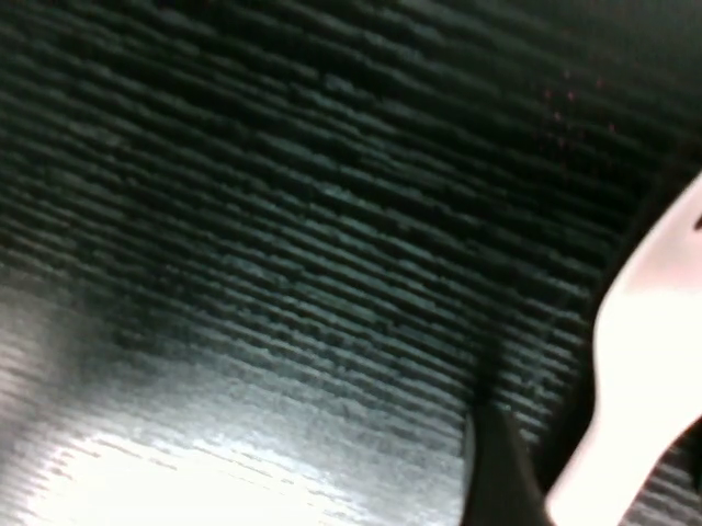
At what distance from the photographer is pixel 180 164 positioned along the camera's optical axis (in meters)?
0.124

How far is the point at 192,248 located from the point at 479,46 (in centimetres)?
6.4

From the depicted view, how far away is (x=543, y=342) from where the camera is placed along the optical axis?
4.96 inches

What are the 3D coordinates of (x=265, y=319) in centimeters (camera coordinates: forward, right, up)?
(13.1, -1.6, -0.8)

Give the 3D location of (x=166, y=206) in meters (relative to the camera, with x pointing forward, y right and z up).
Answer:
(0.127, -0.035, 0.013)

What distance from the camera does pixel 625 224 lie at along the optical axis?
0.388 ft

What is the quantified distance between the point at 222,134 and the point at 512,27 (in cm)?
5.4

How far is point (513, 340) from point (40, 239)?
0.094 metres

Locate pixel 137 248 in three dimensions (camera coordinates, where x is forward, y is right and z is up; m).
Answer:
(0.130, -0.041, 0.006)

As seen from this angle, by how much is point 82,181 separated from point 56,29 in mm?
27

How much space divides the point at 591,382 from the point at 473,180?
4.5 centimetres

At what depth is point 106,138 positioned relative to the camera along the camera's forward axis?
0.124 meters

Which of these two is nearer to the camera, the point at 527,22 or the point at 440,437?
the point at 527,22

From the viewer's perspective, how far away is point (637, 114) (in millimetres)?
113

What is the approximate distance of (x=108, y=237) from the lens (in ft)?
0.426

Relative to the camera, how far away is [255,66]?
118 millimetres

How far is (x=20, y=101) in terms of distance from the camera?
0.407 feet

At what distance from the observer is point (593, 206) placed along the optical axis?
4.64 inches
